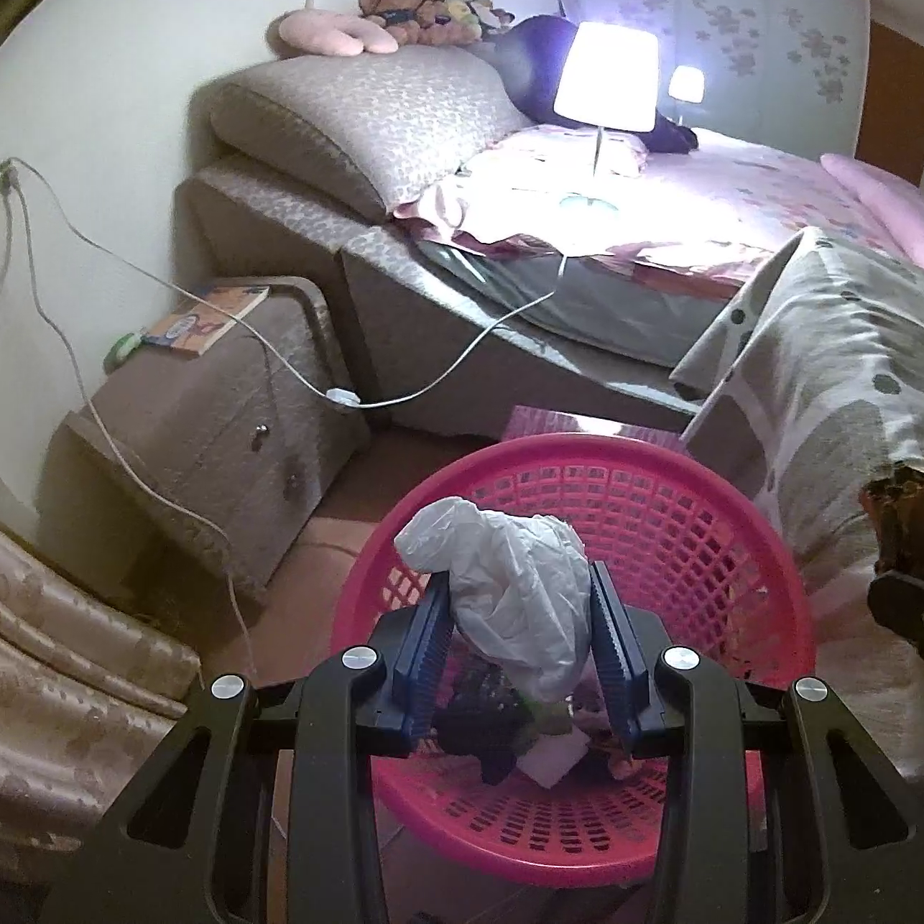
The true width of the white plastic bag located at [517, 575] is 0.038m.
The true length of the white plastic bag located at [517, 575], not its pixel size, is 0.055m.
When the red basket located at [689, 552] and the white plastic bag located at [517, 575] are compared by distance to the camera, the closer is the white plastic bag.
